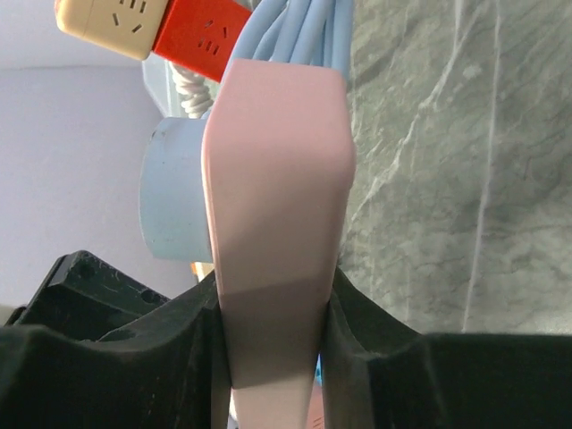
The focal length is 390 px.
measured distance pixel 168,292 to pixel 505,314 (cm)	72
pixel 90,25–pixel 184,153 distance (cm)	22
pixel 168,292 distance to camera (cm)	80
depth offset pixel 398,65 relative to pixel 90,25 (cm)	-5
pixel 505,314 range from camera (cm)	18
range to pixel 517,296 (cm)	17
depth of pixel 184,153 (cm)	9
